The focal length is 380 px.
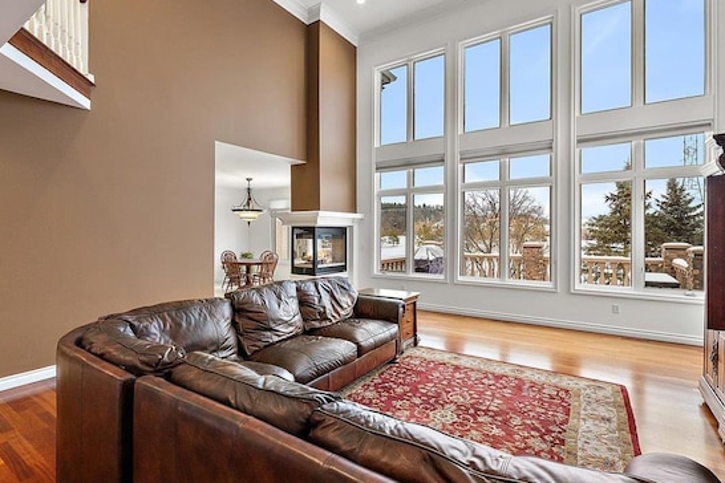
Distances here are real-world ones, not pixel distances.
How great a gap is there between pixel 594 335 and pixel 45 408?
605 centimetres

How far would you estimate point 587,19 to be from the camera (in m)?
5.49

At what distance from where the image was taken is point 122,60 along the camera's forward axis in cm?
390

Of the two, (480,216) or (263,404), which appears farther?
(480,216)

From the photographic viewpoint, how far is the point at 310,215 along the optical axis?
6.40 m

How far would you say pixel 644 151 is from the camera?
5159 millimetres

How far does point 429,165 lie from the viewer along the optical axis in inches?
266

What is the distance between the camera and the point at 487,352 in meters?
4.40

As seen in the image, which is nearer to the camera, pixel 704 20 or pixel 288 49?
pixel 704 20

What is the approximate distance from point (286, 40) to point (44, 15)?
11.9 ft

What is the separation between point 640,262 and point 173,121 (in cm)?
624

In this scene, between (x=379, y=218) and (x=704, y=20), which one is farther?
(x=379, y=218)

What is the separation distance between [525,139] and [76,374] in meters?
6.03

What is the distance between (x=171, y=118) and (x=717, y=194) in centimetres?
510

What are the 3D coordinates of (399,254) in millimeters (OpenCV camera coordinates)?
(673, 231, 7196)

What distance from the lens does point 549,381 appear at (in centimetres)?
360

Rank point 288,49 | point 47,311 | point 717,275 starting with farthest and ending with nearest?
point 288,49 > point 47,311 > point 717,275

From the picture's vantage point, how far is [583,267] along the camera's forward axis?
18.2ft

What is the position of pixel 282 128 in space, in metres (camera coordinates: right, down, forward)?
(-1.31, -1.84, 5.99)

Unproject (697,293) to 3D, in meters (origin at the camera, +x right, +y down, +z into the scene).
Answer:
(4.07, 0.63, 4.87)

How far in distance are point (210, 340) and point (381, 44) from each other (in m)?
6.51

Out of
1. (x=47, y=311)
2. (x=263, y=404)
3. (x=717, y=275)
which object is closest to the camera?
(x=263, y=404)

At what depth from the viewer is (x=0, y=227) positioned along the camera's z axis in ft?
10.1
